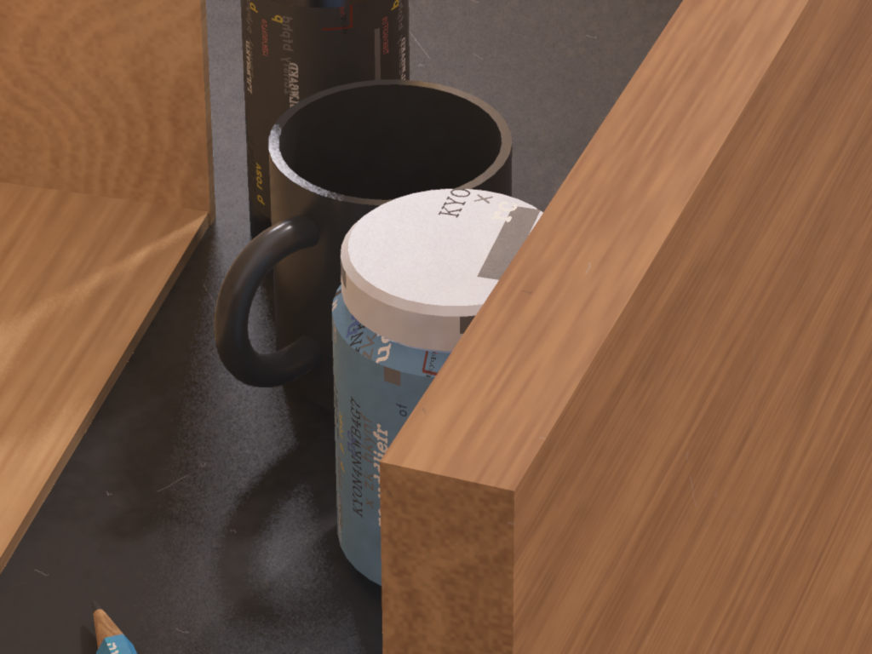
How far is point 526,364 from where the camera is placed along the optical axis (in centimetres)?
53.2

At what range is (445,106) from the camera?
1.11m

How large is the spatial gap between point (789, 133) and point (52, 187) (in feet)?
1.95

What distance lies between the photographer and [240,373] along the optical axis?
106.5 cm

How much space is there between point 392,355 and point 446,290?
0.02m

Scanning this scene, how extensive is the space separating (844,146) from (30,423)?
0.46 m

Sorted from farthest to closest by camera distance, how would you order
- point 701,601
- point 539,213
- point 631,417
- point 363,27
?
point 363,27, point 539,213, point 701,601, point 631,417

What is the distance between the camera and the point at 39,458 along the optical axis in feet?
3.51

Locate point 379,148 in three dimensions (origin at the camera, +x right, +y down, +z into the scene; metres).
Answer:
(-0.017, -0.055, 1.121)

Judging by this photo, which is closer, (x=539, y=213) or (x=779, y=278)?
(x=779, y=278)

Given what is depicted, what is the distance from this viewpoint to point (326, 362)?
1.09 m

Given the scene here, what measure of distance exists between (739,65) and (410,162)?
52.4 cm

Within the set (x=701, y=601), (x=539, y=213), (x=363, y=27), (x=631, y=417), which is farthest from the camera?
(x=363, y=27)

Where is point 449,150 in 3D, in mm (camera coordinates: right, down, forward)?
(4, -54, 1116)

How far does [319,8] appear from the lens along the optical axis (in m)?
1.11

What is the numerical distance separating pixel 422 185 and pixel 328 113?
4.0cm

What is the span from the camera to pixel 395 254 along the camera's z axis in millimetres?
983

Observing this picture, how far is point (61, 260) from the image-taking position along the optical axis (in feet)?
3.80

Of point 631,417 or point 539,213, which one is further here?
point 539,213

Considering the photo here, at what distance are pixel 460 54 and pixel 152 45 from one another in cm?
15.8

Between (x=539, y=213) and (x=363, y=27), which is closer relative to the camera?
(x=539, y=213)

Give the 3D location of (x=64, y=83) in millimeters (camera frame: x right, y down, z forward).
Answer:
(-119, -78, 1169)

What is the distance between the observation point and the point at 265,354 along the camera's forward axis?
1078mm
